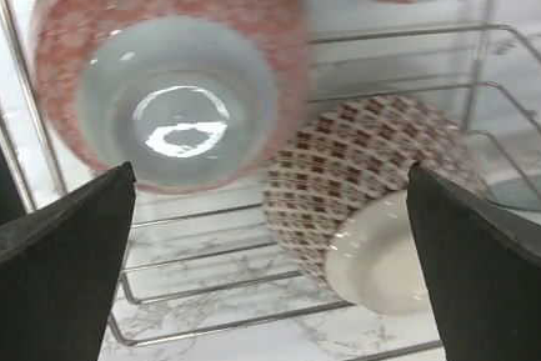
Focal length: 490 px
left/right distance from the fingertips to the brown-checked bowl located at (377,185)
Give it in centimetres. 5 centimetres right
Let me know the depth of the pink-red patterned bowl located at (165,73). Give it in centimetres. 15 centimetres
How far apart sideways are the gripper tips and the pink-red patterned bowl located at (165,73), and in what direction? Give it in centimetres. 3 centimetres left
Distance from the jaw tips to the brown-checked bowl located at (377,185) along the approach axis? Give it in centimetres. 3 centimetres
